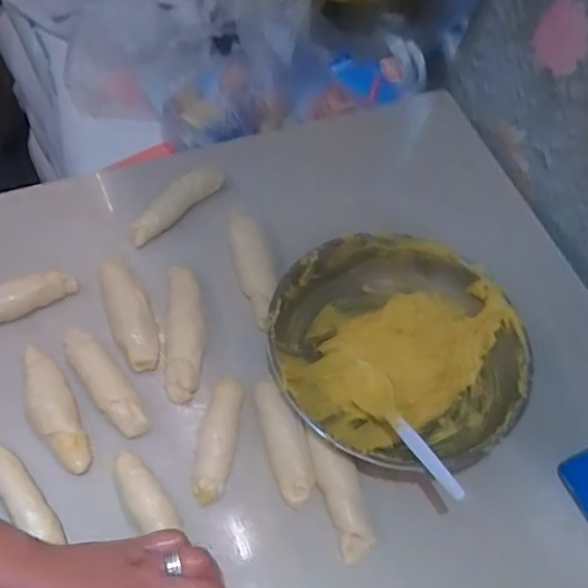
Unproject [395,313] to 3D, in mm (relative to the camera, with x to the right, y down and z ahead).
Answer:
(78, 24, 525)

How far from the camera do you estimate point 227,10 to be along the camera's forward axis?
0.803 metres

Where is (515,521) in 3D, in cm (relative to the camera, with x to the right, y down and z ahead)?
(17.4, 18.7, 48.8)

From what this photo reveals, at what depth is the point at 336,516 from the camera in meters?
0.441

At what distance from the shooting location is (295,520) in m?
0.438

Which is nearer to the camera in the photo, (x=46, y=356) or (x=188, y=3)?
(x=46, y=356)

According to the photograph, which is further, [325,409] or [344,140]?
[344,140]

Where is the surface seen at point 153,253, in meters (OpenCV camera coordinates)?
(-0.129, -0.029, 0.566)

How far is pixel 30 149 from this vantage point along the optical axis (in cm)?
134.4

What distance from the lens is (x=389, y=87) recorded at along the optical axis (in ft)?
2.431

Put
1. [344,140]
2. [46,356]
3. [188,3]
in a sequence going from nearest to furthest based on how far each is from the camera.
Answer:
[46,356] < [344,140] < [188,3]

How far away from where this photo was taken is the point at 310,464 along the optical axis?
45.6cm

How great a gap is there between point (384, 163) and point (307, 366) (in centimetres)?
25.6

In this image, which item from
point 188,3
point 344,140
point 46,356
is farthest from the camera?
point 188,3

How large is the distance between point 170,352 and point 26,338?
0.129 meters

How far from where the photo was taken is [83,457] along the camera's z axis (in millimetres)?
430

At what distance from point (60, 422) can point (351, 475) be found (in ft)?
0.733

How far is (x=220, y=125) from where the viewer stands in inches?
27.59

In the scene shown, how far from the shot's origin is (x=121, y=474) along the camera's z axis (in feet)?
1.382

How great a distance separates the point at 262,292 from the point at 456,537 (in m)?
0.256

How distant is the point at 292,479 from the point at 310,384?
0.279 ft

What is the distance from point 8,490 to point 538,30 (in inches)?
22.47

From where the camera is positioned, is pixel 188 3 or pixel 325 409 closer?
pixel 325 409
